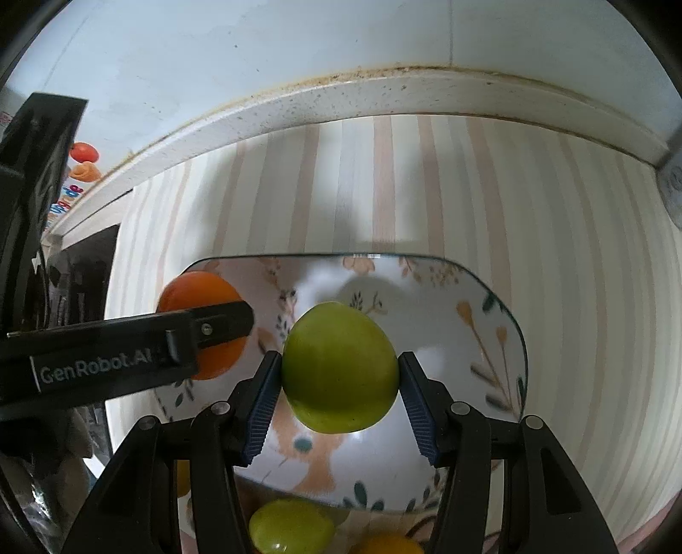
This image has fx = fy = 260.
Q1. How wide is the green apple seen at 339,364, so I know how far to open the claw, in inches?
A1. 1.9in

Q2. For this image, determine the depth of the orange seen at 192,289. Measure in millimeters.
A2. 127mm

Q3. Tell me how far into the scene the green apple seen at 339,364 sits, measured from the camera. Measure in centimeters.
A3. 9.8cm

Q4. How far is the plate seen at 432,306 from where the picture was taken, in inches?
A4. 5.8in

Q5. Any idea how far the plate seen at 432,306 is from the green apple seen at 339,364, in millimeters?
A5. 76mm

